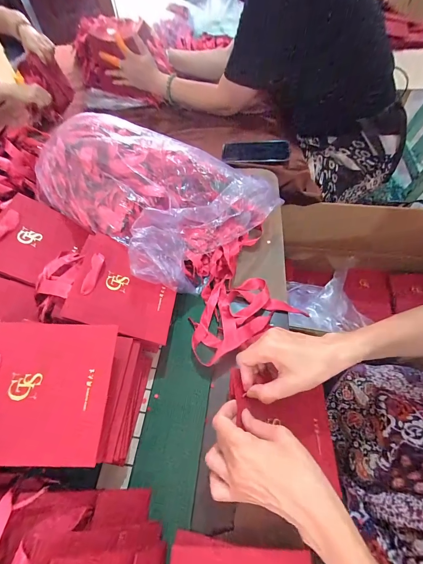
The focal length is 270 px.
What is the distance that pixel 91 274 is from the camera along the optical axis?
36.7 centimetres

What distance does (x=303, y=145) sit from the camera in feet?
2.528

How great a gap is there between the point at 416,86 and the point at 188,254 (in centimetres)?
109.8

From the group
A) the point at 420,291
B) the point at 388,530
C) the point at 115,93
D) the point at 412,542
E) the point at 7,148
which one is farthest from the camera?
the point at 115,93

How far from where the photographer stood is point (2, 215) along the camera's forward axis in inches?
16.49

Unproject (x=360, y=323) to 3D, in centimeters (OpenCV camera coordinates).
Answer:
(35.1, 9.9, 64.2)

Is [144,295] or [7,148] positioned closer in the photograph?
[144,295]

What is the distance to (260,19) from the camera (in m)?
0.516

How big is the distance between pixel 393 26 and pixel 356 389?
123.1 centimetres

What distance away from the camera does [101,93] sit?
857 mm

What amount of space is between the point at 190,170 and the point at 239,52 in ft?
1.445

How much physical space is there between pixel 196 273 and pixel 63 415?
26.8 centimetres

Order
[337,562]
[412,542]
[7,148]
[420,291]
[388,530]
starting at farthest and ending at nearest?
[420,291] > [7,148] > [388,530] > [412,542] > [337,562]

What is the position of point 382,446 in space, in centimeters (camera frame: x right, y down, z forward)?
(25.3, 24.4, 40.1)

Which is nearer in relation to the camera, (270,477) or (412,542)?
(270,477)

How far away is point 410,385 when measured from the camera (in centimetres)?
44.4

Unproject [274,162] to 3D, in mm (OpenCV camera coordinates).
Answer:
(144, -273, 630)

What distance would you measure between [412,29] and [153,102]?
951 mm

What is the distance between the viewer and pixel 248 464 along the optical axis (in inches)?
9.84

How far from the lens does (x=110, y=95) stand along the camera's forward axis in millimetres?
863

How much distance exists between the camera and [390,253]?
0.798 m

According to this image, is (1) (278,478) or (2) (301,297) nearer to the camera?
(1) (278,478)

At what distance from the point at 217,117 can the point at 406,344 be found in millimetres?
763
